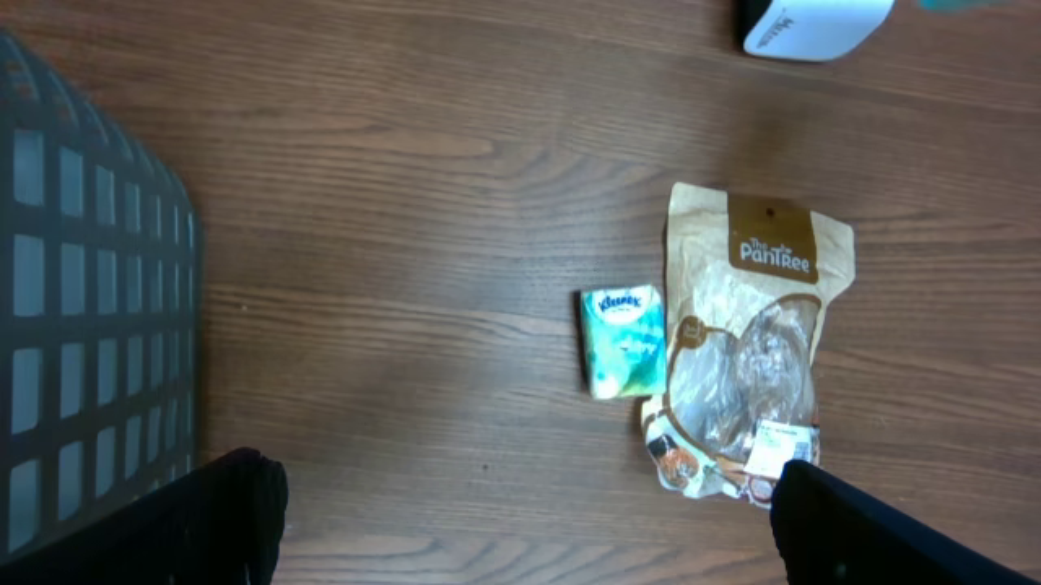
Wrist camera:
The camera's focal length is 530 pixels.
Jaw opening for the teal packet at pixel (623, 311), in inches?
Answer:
2.1 inches
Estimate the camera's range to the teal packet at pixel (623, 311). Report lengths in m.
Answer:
0.360 meters
